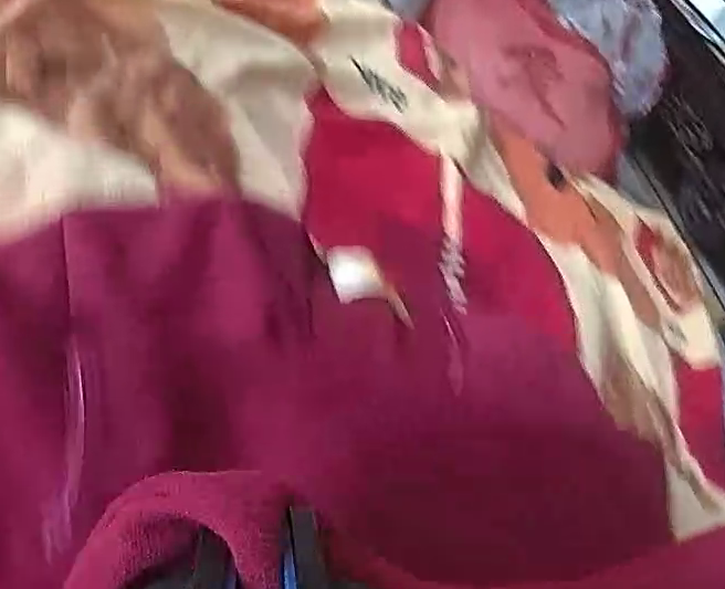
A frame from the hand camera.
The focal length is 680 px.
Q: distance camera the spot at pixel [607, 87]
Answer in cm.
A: Approximately 97.8 centimetres.
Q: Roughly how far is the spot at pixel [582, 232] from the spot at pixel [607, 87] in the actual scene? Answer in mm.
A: That's roughly 445 millimetres.
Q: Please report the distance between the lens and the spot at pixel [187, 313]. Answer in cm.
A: Around 23.6 centimetres.
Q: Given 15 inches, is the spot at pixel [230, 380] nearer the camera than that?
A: Yes.
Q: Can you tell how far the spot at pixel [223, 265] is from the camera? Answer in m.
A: 0.253 metres.
